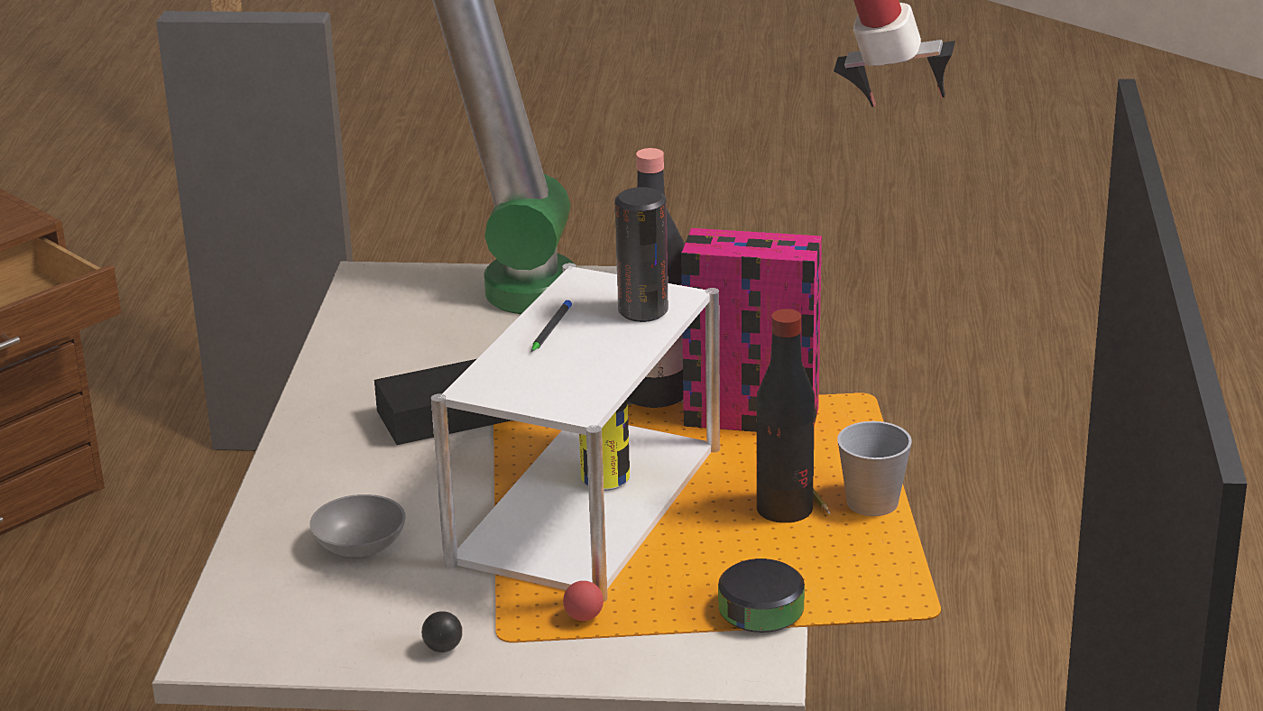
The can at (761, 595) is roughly 0.08 metres across.
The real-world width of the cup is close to 0.07 metres.
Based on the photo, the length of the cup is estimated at 0.10 metres.
